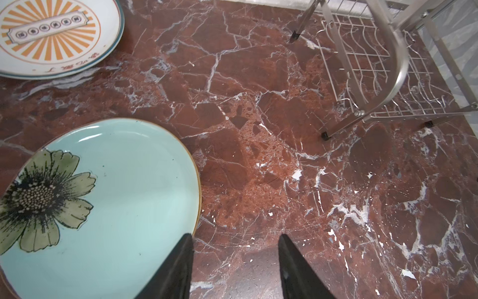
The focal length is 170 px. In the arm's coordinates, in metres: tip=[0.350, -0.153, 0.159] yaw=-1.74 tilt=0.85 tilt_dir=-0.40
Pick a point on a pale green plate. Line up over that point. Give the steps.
Pale green plate: pixel (115, 181)
Where the gripper would land: (211, 226)
Offset right in the picture ~ -0.123 m
Offset up in the picture ~ 0.051 m
Picture right, in the arm's axes = (cos(yaw), sin(yaw)) = (cos(-1.74), sin(-1.74)) = (-0.168, -0.986)
Picture up, in the arm's axes = (-sin(yaw), cos(yaw)) = (0.986, -0.168)
Move = offset right * picture right + offset up * picture up = -0.123 * (-0.168, -0.986) + 0.051 * (0.986, -0.168) = (0.071, 0.113) m
Target = tip + move = (0.350, -0.153) + (0.071, 0.113) = (0.421, -0.040) m
Length of the move = sqrt(0.071**2 + 0.113**2) = 0.133 m
Lined up already (within 0.02 m)? 0.133 >= 0.02, so no
